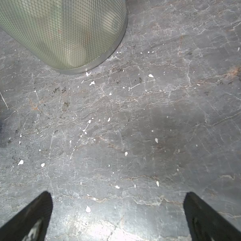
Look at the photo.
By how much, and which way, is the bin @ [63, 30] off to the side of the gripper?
It's 74 mm to the left.

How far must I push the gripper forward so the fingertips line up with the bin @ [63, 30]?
The bin @ [63, 30] is 157 mm ahead.

